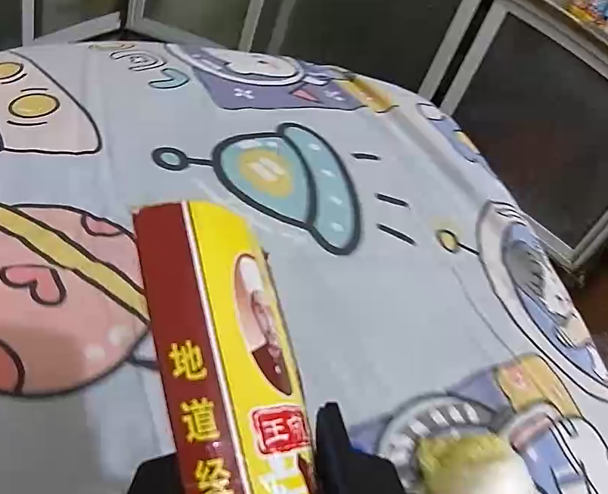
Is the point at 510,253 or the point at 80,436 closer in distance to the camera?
the point at 80,436

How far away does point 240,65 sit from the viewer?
1.677 ft

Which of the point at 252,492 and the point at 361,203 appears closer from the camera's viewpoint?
the point at 252,492

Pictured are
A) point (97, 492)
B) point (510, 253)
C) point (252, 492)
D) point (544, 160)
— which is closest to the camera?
point (252, 492)

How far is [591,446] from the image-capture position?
300mm

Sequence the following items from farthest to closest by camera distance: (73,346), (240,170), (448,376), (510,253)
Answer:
(510,253), (240,170), (448,376), (73,346)

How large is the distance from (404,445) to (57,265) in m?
0.24

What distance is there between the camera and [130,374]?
0.741 feet

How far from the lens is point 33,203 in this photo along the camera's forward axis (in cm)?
28.3

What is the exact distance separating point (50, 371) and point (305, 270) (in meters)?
0.18

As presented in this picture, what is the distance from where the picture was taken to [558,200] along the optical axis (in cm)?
122.6

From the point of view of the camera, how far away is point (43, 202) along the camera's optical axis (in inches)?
11.26

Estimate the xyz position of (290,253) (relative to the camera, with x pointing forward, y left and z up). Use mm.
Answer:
(329, 10, -4)

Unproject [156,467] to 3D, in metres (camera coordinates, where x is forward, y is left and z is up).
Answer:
(0.085, 0.030, -0.045)

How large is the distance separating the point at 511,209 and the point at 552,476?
31.5 centimetres

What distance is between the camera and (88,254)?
27.0 centimetres

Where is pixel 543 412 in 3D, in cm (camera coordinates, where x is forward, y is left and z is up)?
(30.5, -18.6, -11.9)

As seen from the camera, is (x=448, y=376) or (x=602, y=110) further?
(x=602, y=110)

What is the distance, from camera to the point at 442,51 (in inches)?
44.86

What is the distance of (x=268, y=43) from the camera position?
1.36 meters

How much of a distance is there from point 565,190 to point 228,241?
53.47 inches

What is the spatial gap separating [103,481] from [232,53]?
49.3cm

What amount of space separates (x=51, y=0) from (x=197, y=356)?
159.3 centimetres
